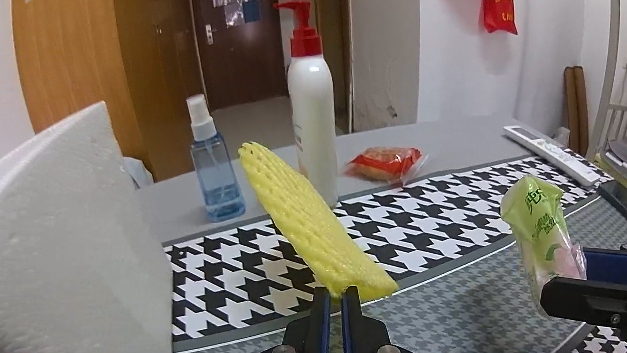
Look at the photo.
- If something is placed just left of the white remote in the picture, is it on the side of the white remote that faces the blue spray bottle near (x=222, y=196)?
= yes
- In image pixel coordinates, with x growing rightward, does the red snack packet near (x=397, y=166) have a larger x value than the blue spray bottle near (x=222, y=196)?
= yes
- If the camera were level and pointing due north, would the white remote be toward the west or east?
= east
